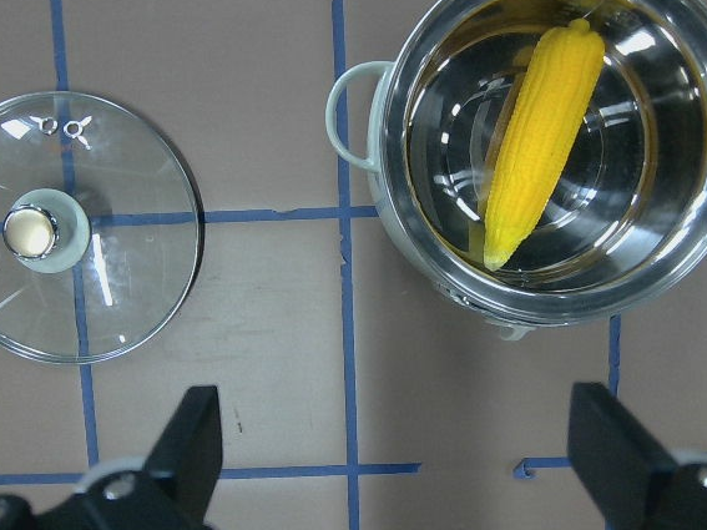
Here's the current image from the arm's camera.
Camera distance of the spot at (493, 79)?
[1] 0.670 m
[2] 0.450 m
2
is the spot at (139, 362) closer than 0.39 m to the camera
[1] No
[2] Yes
1
